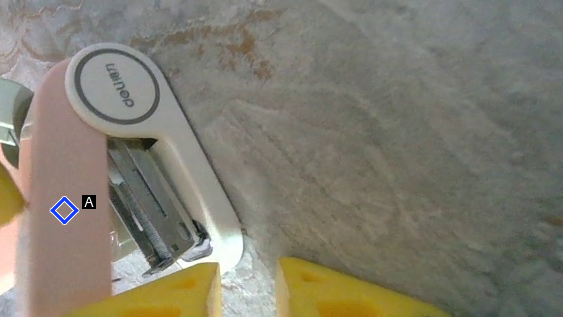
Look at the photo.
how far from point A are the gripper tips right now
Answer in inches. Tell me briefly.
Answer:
About 1.8 inches.
